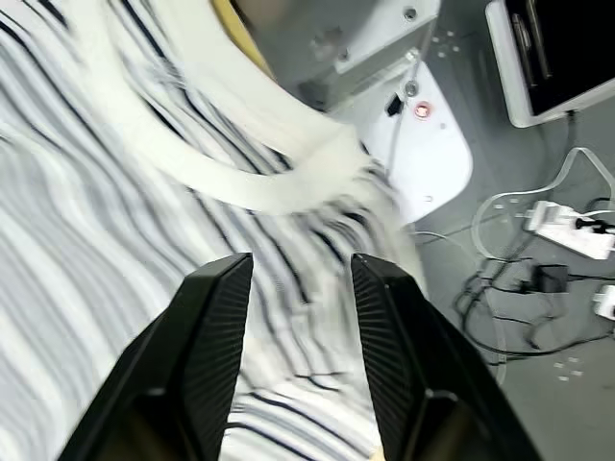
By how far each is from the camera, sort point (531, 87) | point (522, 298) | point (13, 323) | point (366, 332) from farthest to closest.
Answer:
point (522, 298)
point (531, 87)
point (13, 323)
point (366, 332)

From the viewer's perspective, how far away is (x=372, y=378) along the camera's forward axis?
0.263 feet

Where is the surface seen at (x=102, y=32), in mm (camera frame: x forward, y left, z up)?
(130, 94, 97)

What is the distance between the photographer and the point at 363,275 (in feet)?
0.290

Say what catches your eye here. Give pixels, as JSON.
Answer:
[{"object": "collar band", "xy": [235, 190]}]

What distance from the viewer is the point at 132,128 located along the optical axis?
139 millimetres

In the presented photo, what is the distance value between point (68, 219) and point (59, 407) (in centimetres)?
9.1

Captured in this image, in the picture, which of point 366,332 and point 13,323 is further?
point 13,323

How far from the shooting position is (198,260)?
0.147 metres

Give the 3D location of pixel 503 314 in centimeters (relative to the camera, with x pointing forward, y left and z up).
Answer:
(88.4, -58.1, -20.4)

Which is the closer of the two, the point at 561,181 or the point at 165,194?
the point at 165,194

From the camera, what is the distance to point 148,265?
0.146 meters

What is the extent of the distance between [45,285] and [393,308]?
161 mm

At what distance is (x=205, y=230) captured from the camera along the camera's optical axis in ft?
0.484

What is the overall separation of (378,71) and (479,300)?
0.826 meters

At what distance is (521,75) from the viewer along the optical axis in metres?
0.705

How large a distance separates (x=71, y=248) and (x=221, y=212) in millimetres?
72

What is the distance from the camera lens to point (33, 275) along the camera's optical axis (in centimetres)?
13.6
